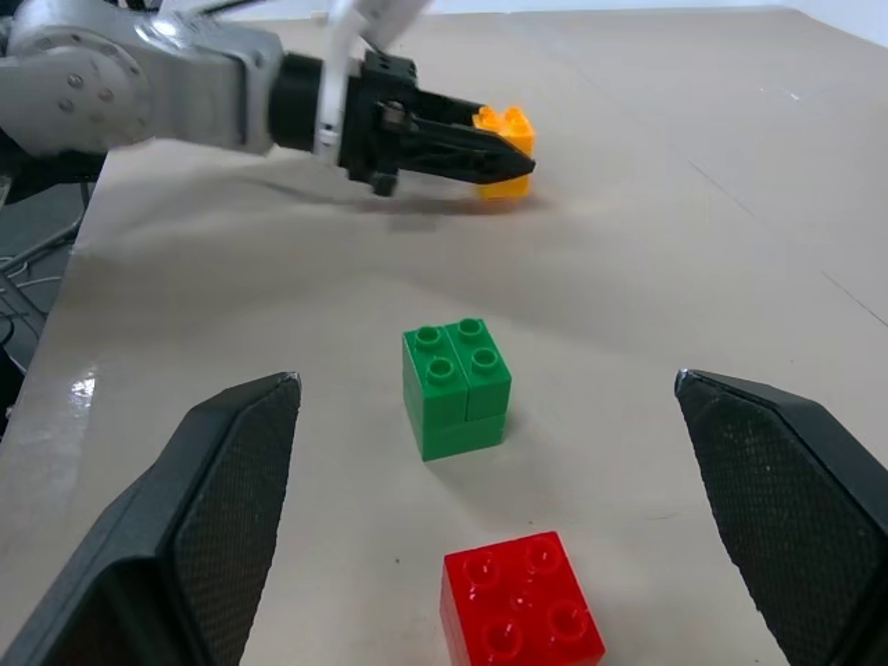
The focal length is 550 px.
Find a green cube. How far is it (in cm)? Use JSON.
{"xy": [486, 371], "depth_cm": 17.9}
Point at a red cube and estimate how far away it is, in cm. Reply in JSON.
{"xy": [514, 604], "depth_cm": 12.6}
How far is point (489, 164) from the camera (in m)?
0.29
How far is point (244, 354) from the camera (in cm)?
22.9
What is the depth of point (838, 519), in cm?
6.3
